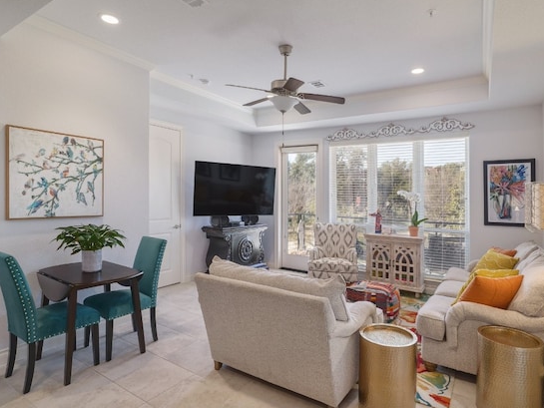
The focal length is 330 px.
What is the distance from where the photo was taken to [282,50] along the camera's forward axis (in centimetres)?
336

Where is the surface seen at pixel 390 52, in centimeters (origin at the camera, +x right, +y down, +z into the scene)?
(125, -160, 344)

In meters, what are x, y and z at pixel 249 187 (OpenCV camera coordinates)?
(-0.38, -0.29, 5.65)

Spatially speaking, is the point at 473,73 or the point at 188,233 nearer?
the point at 473,73

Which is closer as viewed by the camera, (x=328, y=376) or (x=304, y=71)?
(x=328, y=376)

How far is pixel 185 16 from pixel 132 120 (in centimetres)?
137

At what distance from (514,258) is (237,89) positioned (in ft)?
13.2

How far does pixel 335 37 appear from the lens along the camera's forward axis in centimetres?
315

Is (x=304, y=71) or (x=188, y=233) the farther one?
(x=188, y=233)

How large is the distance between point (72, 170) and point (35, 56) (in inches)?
40.0

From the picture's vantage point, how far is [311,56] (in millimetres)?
3600

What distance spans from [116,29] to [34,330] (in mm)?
2624

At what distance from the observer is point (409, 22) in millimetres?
2834

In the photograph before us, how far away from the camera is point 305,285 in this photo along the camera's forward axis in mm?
2096

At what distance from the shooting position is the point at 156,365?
2.83 m

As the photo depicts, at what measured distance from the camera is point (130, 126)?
3734 millimetres

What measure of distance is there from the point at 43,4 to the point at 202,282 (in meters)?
2.18

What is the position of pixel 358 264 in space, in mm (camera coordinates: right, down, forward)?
(1471, 1030, 5511)

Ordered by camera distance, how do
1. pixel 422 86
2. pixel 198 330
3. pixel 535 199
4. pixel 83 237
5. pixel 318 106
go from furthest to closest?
pixel 318 106 → pixel 422 86 → pixel 198 330 → pixel 83 237 → pixel 535 199

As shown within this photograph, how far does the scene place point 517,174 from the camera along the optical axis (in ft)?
13.8

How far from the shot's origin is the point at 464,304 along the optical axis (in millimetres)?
2394

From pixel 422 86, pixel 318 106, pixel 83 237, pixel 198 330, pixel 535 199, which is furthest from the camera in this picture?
pixel 318 106

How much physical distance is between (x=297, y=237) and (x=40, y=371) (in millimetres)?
4314
